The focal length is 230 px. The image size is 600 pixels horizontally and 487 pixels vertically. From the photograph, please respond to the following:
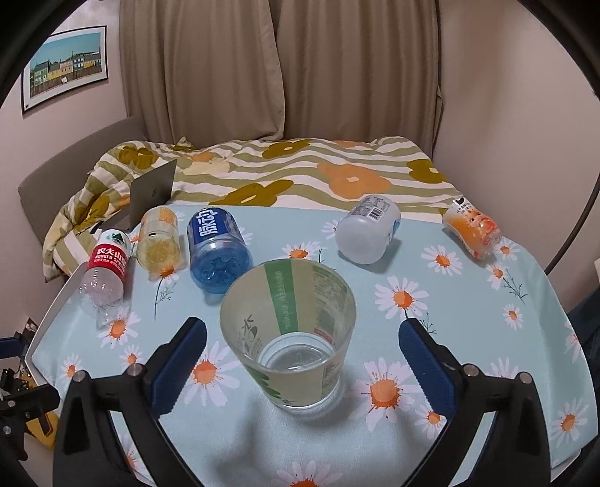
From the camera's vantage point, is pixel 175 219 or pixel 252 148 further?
pixel 252 148

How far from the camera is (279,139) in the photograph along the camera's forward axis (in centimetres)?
125.3

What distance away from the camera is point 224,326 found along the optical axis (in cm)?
10.5

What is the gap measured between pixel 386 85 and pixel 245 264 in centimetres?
151.4

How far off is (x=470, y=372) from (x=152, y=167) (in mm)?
1287

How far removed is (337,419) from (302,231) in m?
0.236

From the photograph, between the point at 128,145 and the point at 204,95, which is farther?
the point at 204,95

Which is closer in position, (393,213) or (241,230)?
(393,213)

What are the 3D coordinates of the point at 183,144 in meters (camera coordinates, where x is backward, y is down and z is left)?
(-1.445, -0.845, 0.894)

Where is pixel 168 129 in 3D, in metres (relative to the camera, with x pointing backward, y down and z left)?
(-1.339, -0.945, 0.991)

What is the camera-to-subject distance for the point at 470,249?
0.846ft

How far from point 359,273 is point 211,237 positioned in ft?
0.539

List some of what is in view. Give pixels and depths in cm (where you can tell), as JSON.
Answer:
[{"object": "daisy tablecloth", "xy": [431, 285], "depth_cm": 23.6}, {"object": "laptop", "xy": [149, 195], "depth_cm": 70.5}, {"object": "cup", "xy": [292, 337]}]

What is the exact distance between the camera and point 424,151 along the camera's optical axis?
1228 mm

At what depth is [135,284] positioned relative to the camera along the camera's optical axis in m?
0.250

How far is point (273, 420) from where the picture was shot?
0.472 ft

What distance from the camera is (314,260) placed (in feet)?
0.899

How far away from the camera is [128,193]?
0.865m
